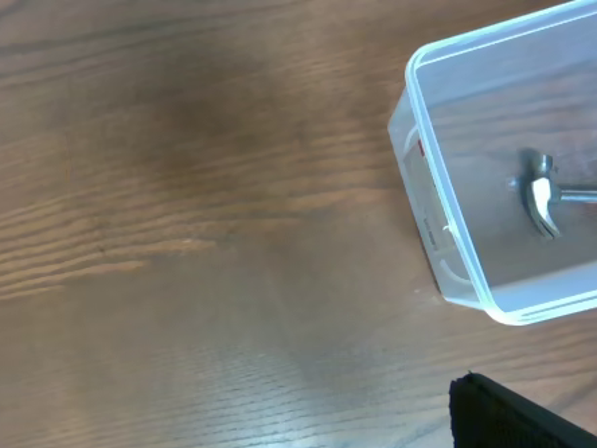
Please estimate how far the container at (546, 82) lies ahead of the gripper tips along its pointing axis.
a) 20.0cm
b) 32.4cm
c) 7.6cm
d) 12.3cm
b) 32.4cm
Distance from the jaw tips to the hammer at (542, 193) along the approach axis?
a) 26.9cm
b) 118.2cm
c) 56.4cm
a) 26.9cm
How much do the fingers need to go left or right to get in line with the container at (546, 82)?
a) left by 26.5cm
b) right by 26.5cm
b) right by 26.5cm
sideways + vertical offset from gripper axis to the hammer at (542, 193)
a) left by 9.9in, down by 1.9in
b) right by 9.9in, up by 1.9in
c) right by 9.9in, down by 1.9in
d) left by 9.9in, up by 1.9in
c) right by 9.9in, down by 1.9in
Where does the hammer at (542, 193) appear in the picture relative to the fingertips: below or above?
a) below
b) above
b) above
